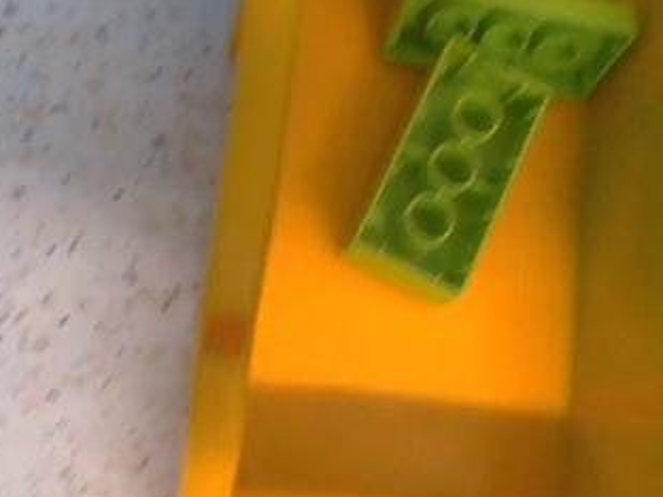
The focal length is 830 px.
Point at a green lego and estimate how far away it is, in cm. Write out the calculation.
Location: (559, 35)
Edge pixels: (403, 5), (617, 57)
Size in pixels = sqrt((617 - 403)^2 + (57 - 5)^2) = 220 px
Actual size ≈ 6.1 cm
Distance from the camera = focal length * actual size / size in pixels = 830 * 6.1 / 220 = 23.0 cm
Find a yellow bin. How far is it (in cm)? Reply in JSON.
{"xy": [545, 442], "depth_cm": 23.7}
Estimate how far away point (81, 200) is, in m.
0.217
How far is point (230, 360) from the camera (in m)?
0.146
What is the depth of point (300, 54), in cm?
23.1
